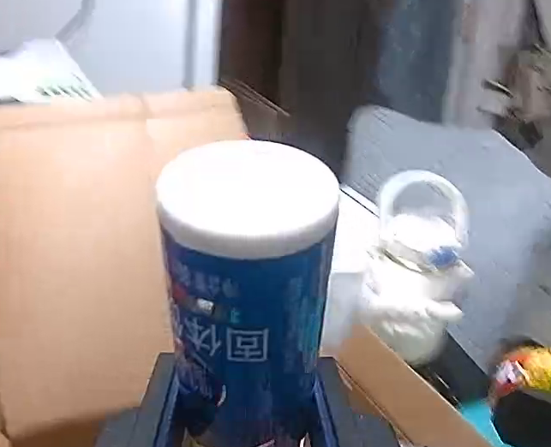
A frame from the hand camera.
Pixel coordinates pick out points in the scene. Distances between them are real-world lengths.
Prompt: Measure the straight-line distance from the spot at column 368, row 142 to the spot at column 511, row 31.
Response: ~1.356 meters

Prompt: What's the distance between the spot at column 408, row 35 and the spot at column 327, row 398?
Response: ~2.126 meters

Prompt: I want to know how far the spot at column 408, row 35 is from the camera.
Response: ~1.998 meters

Prompt: Range to the spot at column 470, row 299?
Response: ~0.645 meters

Prompt: distance the spot at column 470, row 299 and the spot at column 488, row 8
Response: ~1.521 meters

Prompt: Which is the more distant of the spot at column 368, row 142 and the spot at column 488, row 8?
Response: the spot at column 488, row 8

